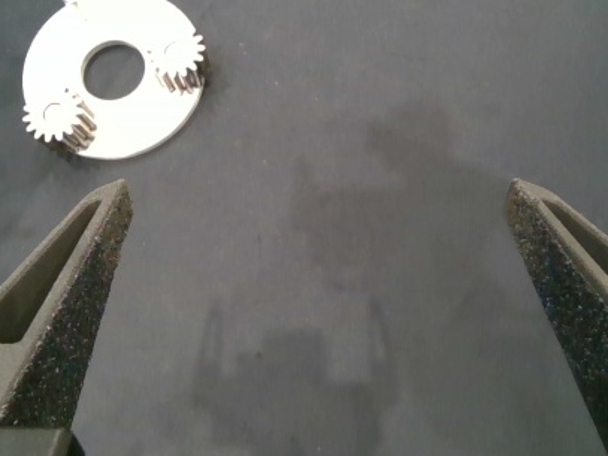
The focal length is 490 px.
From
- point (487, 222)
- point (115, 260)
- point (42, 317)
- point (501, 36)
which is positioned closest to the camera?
point (42, 317)

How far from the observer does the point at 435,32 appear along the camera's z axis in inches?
14.55

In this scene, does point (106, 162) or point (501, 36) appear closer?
point (106, 162)

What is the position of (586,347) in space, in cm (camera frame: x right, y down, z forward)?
(5.3, 2.3, 9.6)

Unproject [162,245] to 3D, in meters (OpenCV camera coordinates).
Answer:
(-0.100, 0.012, 0.334)

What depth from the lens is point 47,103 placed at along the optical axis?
12.64 inches

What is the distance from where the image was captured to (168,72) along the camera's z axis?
34.0 cm

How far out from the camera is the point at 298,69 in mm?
362

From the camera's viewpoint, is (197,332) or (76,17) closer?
(197,332)

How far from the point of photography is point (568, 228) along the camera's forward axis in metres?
0.11

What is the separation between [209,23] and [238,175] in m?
0.13

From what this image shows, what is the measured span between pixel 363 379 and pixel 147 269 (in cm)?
16.3

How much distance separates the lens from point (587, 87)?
1.191 feet

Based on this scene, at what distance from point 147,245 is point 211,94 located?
0.12 meters

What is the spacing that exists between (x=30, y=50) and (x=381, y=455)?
38.3 cm

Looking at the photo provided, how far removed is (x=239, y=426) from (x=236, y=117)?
213 mm

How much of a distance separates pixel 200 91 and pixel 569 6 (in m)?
0.29

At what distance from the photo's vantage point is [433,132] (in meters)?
0.35

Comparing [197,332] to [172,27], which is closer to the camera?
[197,332]

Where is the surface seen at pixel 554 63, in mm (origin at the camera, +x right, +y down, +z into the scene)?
(185, -122, 366)

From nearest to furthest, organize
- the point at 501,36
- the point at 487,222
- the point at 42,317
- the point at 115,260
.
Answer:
the point at 42,317, the point at 115,260, the point at 487,222, the point at 501,36

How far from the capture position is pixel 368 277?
1.092 ft

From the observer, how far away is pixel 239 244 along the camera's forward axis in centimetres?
33.5
